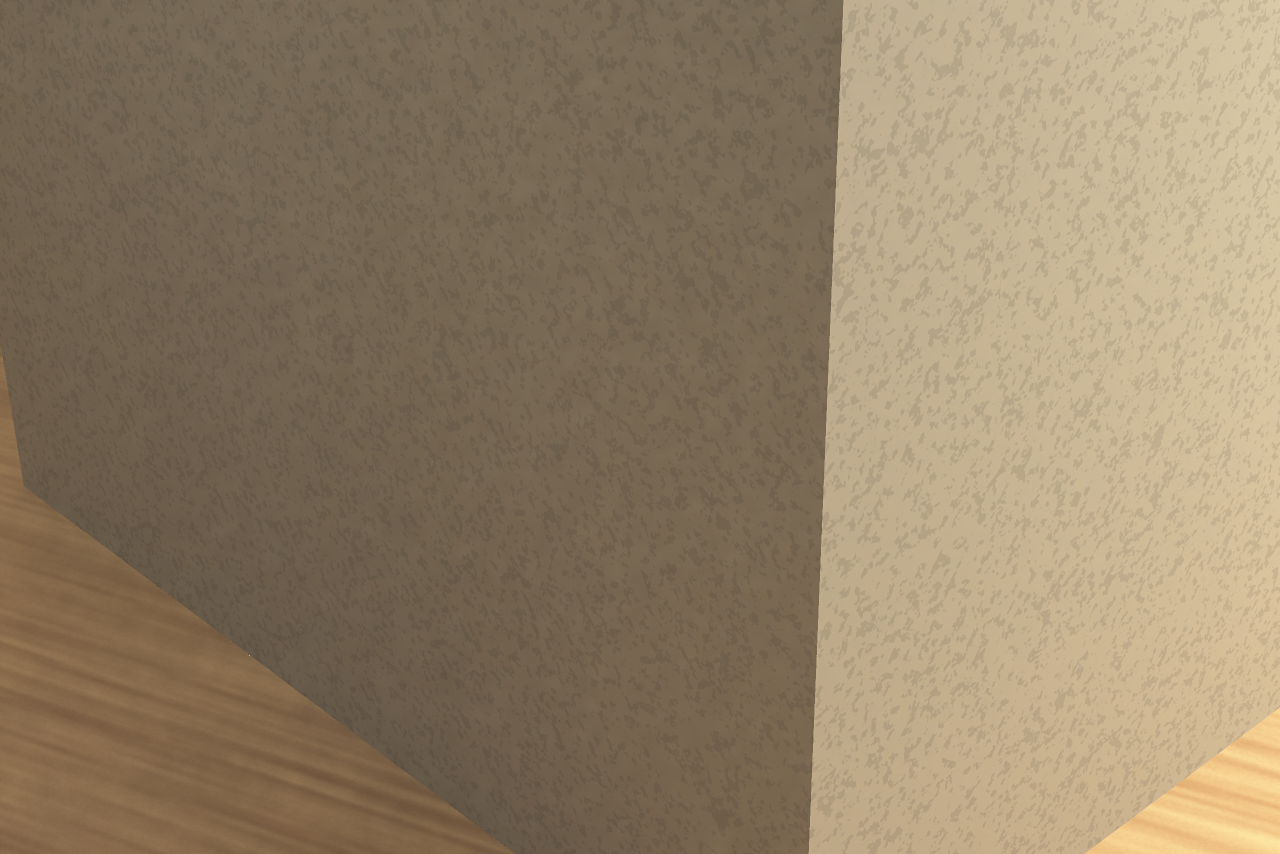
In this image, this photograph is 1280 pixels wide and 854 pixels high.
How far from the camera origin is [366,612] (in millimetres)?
496

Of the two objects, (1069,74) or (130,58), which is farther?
(130,58)

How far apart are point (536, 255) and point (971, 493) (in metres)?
0.081

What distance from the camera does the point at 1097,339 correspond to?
41.4cm

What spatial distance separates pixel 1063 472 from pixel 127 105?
200 mm

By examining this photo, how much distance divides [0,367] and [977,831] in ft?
1.035

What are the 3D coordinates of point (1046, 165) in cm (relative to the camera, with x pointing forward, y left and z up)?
(38.3, -6.3, 4.0)

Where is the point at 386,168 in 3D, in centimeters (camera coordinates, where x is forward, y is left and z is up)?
(43.1, 4.4, 4.5)

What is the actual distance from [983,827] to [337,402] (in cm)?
14.5

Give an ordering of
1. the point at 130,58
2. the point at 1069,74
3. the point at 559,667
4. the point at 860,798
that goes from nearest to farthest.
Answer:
1. the point at 1069,74
2. the point at 860,798
3. the point at 559,667
4. the point at 130,58

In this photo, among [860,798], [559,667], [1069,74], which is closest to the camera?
[1069,74]

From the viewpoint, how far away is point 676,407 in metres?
0.394

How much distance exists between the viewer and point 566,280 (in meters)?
0.404

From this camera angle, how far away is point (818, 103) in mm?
344

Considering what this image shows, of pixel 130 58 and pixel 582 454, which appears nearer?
pixel 582 454

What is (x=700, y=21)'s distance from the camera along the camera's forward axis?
0.356m

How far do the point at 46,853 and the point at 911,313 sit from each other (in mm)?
221

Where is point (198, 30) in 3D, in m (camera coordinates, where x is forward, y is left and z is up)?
(0.460, 0.082, 0.074)

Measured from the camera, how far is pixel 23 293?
56.0 cm

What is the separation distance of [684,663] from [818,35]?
12.5 centimetres

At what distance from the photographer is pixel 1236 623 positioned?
495mm

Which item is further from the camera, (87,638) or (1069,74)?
(87,638)

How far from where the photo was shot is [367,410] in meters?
0.466
